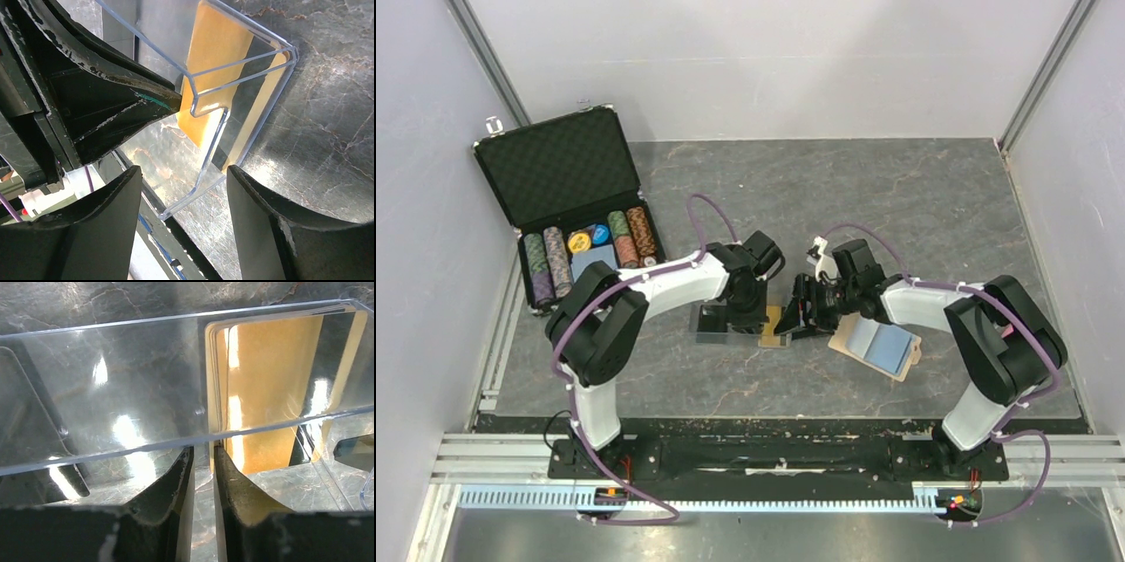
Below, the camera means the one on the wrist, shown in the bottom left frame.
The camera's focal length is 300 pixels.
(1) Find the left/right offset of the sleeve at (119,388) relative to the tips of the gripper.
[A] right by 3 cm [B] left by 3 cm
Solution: [B]
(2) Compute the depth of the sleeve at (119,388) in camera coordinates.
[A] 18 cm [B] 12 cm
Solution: [B]
